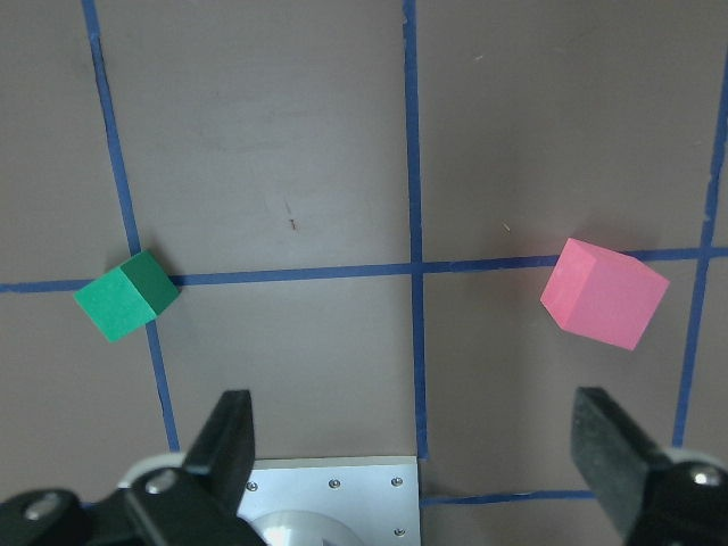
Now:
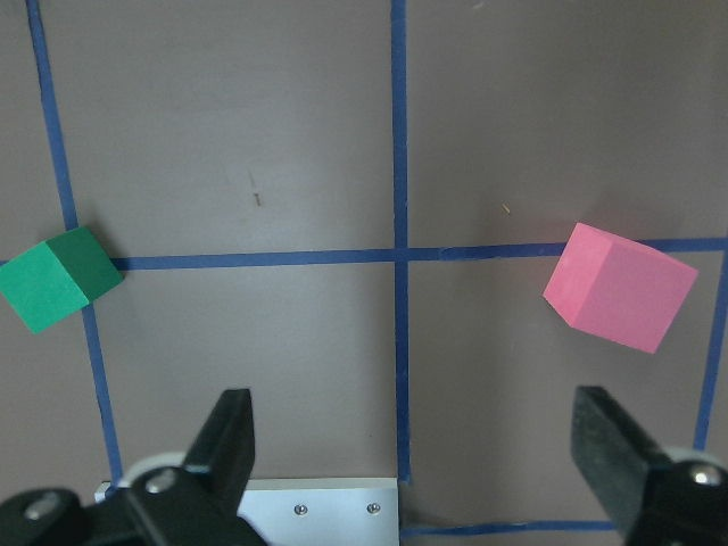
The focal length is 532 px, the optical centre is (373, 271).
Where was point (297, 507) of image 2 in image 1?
[331, 482]
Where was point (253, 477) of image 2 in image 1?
[291, 457]
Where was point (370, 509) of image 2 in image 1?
[393, 482]
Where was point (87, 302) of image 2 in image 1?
[154, 315]
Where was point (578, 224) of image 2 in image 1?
[569, 240]
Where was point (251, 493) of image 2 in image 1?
[291, 470]
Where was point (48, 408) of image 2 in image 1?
[117, 403]
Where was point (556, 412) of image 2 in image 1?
[554, 398]
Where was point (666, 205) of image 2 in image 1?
[646, 221]
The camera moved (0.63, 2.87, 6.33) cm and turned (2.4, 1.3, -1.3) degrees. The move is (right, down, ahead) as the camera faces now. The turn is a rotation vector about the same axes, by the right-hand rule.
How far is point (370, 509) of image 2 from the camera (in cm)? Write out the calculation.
Same point in image 1: (393, 482)
Lens distortion: small
With the camera's turn undone = (393, 482) rotated by (-2.4, -1.3, 1.3) degrees = (376, 508)
Parallax in x = 376 - 370 = 6 px, too small to triangulate
Depth by eye ~ 43.2 cm
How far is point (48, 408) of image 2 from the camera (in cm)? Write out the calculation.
Same point in image 1: (117, 403)
Lens distortion: small
With the camera's turn undone = (117, 403) rotated by (-2.4, -1.3, 1.3) degrees = (96, 422)
Parallax in x = 96 - 48 = 48 px
Pixels from centre = 96 - 373 = -277 px
Depth = (focal length * move right - pixels from centre * move ahead) / parallax = (532 * 0.63 - (-277) * 6.33) / 48 = (335.16 - (-1753.41)) / 48 = 2088.57 / 48 = 43.5 cm
